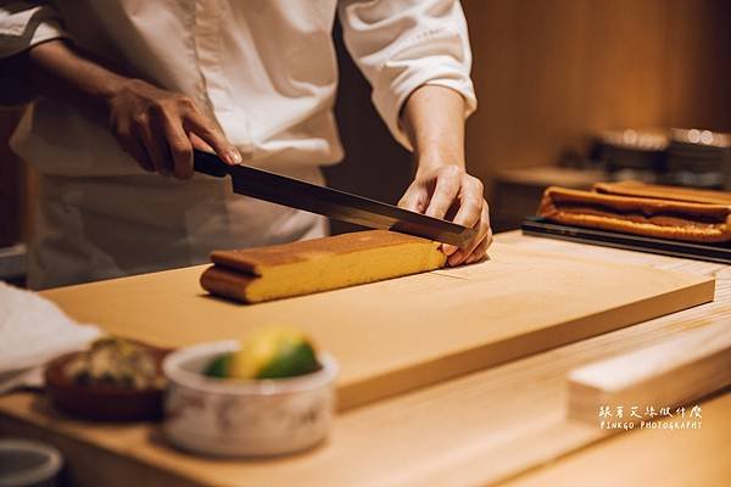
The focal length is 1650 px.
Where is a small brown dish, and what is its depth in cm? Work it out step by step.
Position in the image: (104, 393)
Edges: (46, 387), (162, 399)
Span in the image = √((162 − 46)² + (399 − 387)²) = 117 px
True span ≈ 8.1 cm
Distance = focal length × true span ÷ span in the image = 1650 × 8.1 ÷ 117 = 114.2 cm
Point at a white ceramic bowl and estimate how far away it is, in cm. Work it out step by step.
Position in the image: (244, 407)
Edges: (165, 401), (333, 413)
Span in the image = √((333 − 165)² + (413 − 401)²) = 168 px
True span ≈ 11.3 cm
Distance = focal length × true span ÷ span in the image = 1650 × 11.3 ÷ 168 = 111.0 cm
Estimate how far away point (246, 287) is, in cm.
140.1
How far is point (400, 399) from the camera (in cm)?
124.2
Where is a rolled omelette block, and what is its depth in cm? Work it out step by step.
Position in the image: (318, 264)
Edges: (201, 279), (437, 250)
Span in the image = √((437 − 201)² + (279 − 250)²) = 238 px
True span ≈ 21.2 cm
Distance = focal length × true span ÷ span in the image = 1650 × 21.2 ÷ 238 = 147.0 cm
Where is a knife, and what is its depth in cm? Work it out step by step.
Position in the image: (330, 201)
Edges: (194, 164), (472, 238)
Span in the image = √((472 − 194)² + (238 − 164)²) = 288 px
True span ≈ 27.4 cm
Distance = focal length × true span ÷ span in the image = 1650 × 27.4 ÷ 288 = 157.0 cm
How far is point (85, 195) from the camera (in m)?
1.818
